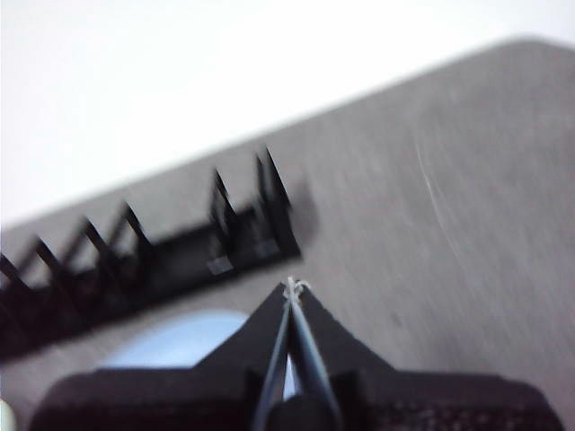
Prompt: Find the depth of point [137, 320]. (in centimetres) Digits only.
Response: 41.6

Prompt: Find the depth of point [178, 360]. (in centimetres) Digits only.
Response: 33.9

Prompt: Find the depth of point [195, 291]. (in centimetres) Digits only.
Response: 41.4

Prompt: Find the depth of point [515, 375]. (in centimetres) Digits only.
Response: 24.0

